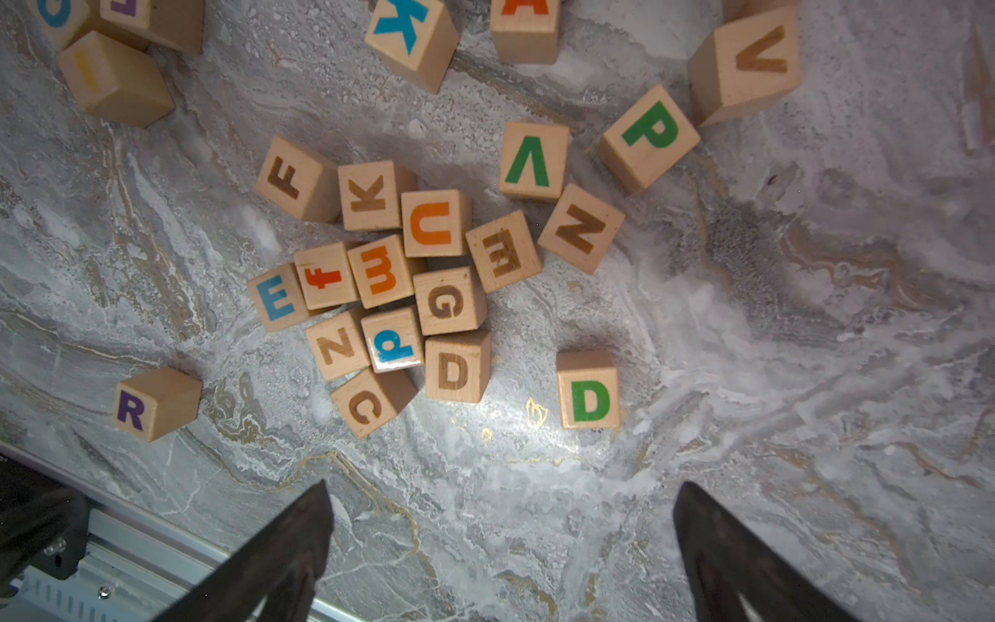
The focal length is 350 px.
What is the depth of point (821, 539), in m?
0.196
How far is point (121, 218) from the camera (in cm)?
23.0
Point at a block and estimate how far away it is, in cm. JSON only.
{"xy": [651, 137], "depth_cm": 15.1}
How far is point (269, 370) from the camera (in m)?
0.231
